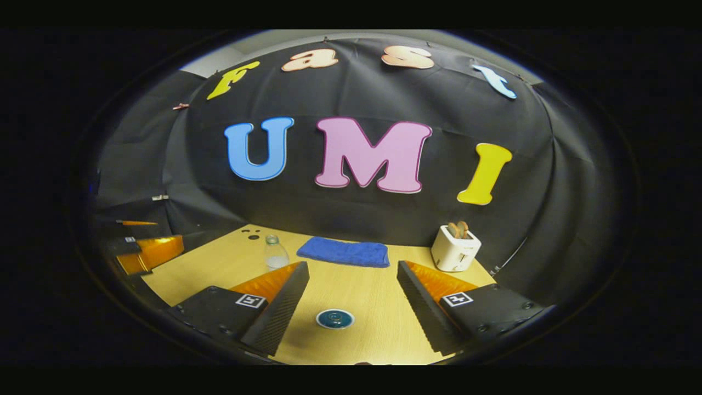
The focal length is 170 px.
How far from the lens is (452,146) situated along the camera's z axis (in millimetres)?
442

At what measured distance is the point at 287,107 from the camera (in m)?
0.438

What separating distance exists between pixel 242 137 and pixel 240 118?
9.9cm

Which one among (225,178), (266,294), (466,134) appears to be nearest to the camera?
(266,294)

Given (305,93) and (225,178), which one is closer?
(305,93)

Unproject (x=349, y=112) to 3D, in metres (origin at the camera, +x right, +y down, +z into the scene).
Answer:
(-0.006, -0.355, 0.437)

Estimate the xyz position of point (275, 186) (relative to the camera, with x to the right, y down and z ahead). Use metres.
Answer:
(-0.298, -0.109, 0.598)

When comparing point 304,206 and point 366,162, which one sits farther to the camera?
point 304,206

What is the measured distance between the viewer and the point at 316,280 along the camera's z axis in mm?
488

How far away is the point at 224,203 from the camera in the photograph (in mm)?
634

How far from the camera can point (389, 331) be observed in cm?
28.9

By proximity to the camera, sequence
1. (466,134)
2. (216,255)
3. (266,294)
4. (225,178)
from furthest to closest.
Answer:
1. (225,178)
2. (216,255)
3. (466,134)
4. (266,294)

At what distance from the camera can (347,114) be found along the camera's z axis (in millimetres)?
441

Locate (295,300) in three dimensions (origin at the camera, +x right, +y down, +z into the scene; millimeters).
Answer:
(-42, 76, 101)

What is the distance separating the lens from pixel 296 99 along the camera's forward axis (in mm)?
420

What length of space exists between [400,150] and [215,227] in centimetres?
96.9

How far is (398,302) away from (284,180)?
0.612 meters

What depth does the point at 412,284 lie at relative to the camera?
10.2cm

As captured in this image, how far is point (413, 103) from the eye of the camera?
38.9 cm

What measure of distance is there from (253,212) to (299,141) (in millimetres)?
437

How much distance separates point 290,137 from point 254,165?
7.72 inches

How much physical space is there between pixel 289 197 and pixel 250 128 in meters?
0.375

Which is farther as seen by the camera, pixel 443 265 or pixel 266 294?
pixel 443 265
